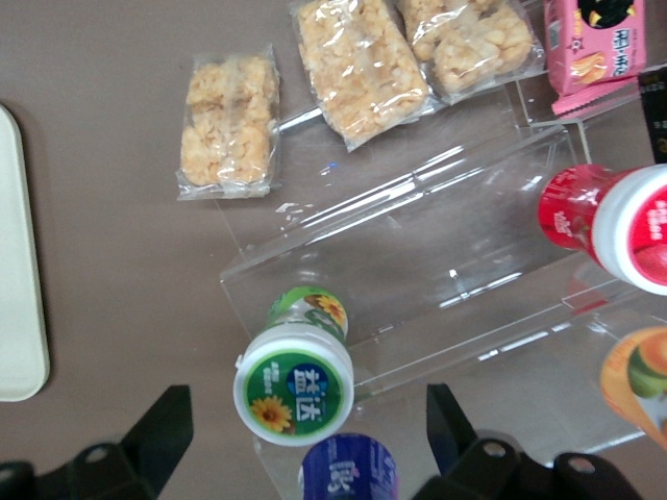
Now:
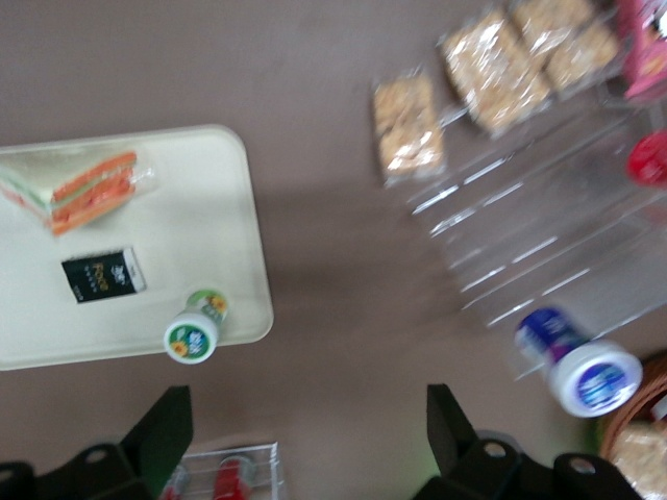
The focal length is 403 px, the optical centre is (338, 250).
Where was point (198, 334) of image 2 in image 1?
out of view
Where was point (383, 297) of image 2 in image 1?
[207, 366]
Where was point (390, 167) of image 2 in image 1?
[186, 172]
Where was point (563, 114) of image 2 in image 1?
[475, 138]
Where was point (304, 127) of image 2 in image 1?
[107, 112]
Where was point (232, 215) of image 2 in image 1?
[2, 219]
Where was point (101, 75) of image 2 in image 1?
out of view
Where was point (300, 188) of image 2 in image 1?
[98, 194]
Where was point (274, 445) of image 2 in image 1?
out of view
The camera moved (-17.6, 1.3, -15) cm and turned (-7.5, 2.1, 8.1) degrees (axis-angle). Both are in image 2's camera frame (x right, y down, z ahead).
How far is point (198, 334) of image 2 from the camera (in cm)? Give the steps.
Same point in image 1: out of view, so can't triangulate
Estimated depth ≈ 42.5 cm
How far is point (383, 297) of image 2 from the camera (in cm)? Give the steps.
Same point in image 1: (207, 366)
Lens distortion: small
Corrected for the turn = (207, 366) rotated by (7.5, -2.1, -8.1) degrees = (209, 330)
Parallax in x = 209 - 383 = -174 px
Pixels from centre = 209 - 338 = -129 px
Depth = (focal length × move right - pixels from centre × move ahead) / parallax = (403 × (-17.6) - (-129) × (-15)) / (-174) = (-7092.8 - 1935) / (-174) = -9027.8 / (-174) = 51.9 cm
